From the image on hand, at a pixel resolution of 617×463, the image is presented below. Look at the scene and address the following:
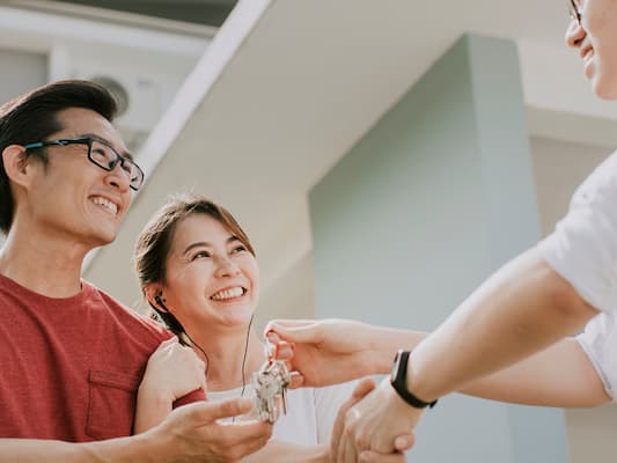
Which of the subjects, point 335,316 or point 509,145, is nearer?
point 509,145

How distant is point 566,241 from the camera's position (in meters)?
1.52

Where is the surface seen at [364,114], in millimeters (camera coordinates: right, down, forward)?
(256, -541, 5562)

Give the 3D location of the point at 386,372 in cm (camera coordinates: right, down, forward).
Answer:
(16, 29, 253)

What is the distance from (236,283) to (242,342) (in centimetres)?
18

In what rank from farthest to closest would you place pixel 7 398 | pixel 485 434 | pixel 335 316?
pixel 335 316
pixel 485 434
pixel 7 398

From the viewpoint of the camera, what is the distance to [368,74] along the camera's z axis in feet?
17.0

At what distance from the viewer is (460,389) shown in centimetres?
184

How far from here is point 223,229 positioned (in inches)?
147

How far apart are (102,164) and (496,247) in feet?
7.29

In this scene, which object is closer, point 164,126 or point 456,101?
point 456,101

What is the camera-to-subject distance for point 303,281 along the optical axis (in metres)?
8.03

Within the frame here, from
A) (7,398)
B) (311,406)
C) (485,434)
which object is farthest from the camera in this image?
(485,434)

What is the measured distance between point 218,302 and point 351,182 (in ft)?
7.76

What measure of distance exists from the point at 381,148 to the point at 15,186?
313cm

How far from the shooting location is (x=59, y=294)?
2465mm

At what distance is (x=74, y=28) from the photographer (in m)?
10.8

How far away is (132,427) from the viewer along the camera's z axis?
237cm

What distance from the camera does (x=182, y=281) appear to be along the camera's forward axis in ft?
11.9

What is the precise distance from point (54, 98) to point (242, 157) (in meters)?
3.28

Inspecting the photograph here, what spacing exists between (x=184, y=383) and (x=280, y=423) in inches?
37.9

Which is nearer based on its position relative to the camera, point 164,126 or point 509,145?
point 509,145

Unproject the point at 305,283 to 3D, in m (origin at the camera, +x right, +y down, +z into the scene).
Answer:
(-0.02, 0.34, 8.06)
